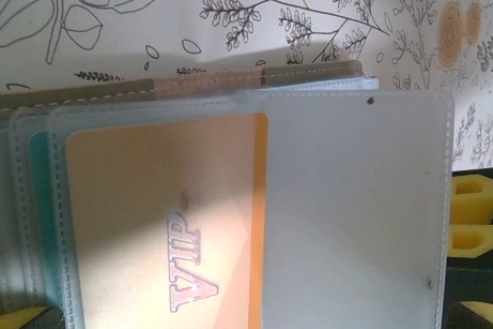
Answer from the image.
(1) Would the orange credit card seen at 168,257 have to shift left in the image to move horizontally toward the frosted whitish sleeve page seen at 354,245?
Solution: no
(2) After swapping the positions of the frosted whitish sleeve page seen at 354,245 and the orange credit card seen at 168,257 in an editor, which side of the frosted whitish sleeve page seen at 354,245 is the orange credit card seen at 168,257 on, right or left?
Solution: right
